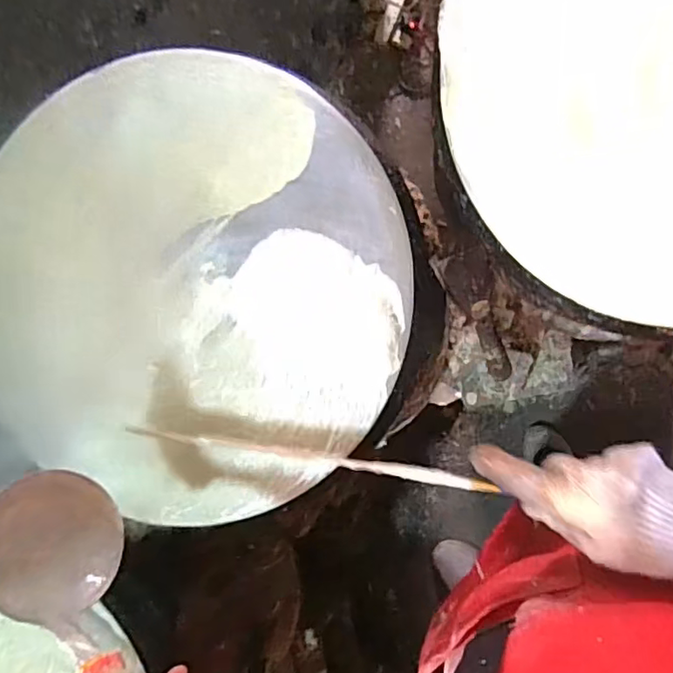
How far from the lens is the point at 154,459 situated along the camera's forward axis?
0.53 meters

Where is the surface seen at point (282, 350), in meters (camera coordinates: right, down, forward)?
(-0.037, 0.013, 0.504)

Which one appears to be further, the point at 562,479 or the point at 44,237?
the point at 44,237

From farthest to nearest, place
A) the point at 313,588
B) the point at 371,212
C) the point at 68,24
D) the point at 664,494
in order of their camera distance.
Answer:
the point at 313,588 > the point at 68,24 > the point at 371,212 > the point at 664,494

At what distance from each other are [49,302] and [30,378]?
71 mm

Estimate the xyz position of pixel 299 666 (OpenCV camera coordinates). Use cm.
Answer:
(-5.2, 55.7, 99.5)

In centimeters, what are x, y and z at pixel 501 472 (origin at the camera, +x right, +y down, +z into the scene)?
(12.4, 10.1, 41.7)

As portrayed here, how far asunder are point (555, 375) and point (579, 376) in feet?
1.29

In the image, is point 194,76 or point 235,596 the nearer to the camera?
point 194,76

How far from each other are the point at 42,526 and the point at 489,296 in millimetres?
594

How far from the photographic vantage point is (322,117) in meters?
0.51

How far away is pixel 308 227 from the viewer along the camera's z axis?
504 millimetres

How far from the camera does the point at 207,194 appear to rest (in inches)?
20.73

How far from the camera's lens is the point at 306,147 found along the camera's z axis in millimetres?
509

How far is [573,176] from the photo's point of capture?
0.45m

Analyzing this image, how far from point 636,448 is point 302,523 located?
690 millimetres

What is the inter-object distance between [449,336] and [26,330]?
49.7 cm

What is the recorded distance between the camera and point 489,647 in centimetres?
37.8

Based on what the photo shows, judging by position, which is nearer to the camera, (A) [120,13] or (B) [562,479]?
(B) [562,479]

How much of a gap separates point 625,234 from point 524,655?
31.6 cm

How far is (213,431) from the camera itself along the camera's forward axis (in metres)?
0.52

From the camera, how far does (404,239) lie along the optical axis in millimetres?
481

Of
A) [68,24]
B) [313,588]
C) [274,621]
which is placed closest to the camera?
[274,621]
